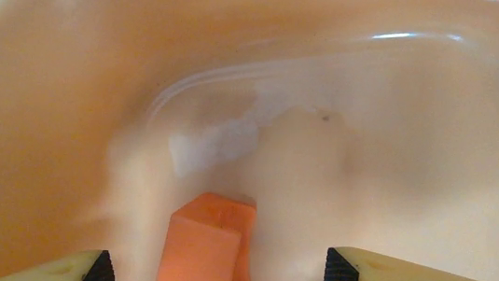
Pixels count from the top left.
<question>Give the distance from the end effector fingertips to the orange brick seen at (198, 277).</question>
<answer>0.007 m in a straight line.</answer>
